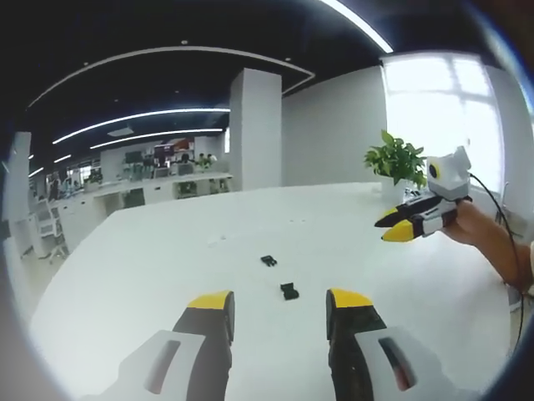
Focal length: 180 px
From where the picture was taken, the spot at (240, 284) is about 0.23m away.
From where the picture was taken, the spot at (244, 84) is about 2.27m away.
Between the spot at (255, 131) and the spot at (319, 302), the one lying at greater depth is the spot at (255, 131).
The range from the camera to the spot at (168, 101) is 3.03m.
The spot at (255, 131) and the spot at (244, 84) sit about 0.83m from each other.
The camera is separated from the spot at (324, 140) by 2.88m.
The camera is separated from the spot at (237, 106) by 2.48m.
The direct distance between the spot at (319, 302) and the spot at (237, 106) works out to 2.97m.
